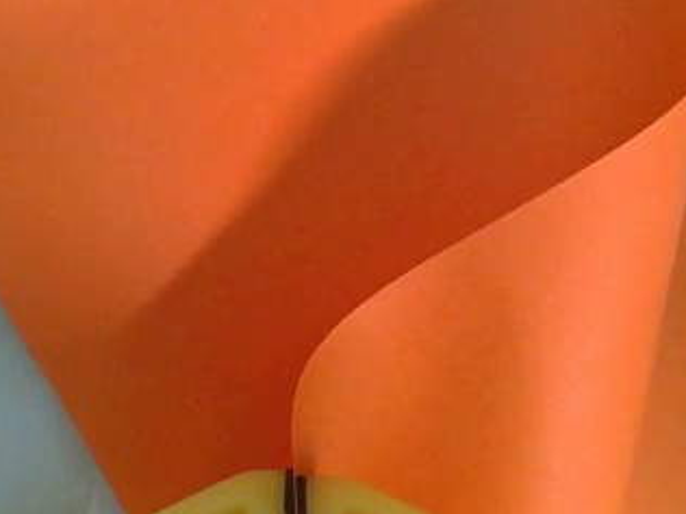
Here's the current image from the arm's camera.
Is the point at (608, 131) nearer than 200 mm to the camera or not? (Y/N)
Y.
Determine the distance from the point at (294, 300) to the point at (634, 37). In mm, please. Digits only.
67
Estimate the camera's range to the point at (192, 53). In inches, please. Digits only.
4.1
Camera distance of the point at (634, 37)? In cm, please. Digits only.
13.0
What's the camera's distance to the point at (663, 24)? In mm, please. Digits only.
132
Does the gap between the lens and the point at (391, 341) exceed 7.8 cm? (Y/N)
Y.
